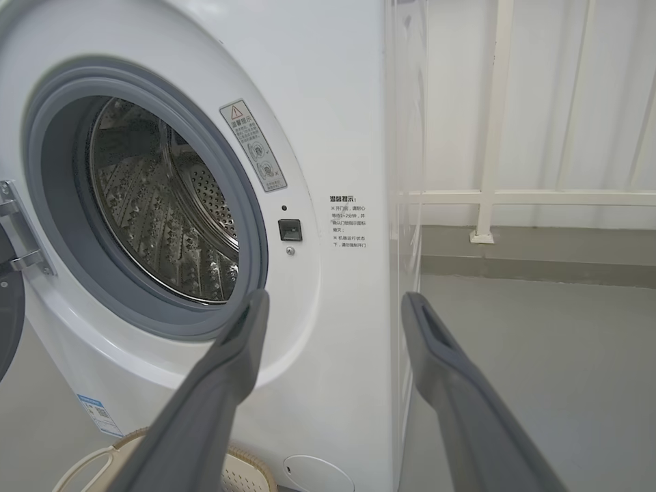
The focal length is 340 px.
camera to the white railing at (494, 137) distance pls
Report lengths in mm. Just the number.
935
How much distance separates the camera from pixel (361, 83), in mm? Just the number.
227
Compute the norm of the vector from pixel (298, 253) to the white railing at (494, 137). Report lengths in mm. Just the number.
841
Pixel (132, 327) to pixel (534, 57), how far, in mm? Just the number.
1082
